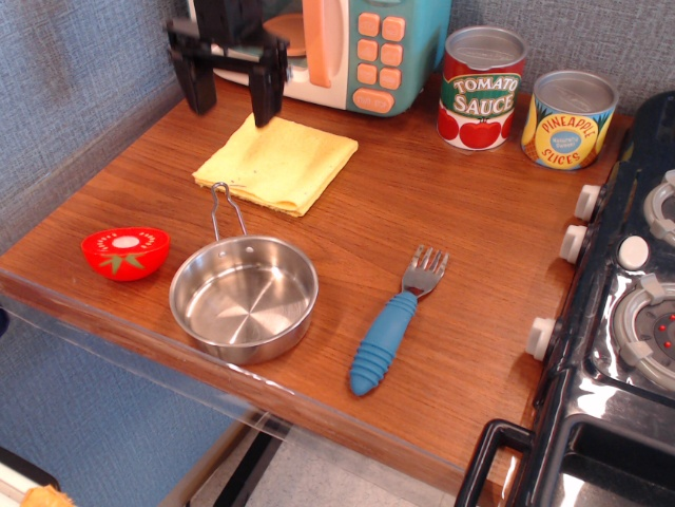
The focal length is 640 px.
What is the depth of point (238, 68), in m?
0.465
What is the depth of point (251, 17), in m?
0.459
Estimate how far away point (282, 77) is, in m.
0.454
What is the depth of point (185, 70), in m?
0.474
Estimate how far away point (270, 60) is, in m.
0.449
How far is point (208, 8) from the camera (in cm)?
43.5
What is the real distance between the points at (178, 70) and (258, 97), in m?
0.067
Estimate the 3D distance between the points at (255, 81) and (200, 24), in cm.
5.3
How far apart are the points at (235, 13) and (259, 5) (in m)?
0.034
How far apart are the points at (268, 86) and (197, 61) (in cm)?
6.3
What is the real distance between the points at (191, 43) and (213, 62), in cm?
2.3
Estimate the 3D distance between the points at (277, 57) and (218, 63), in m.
0.050
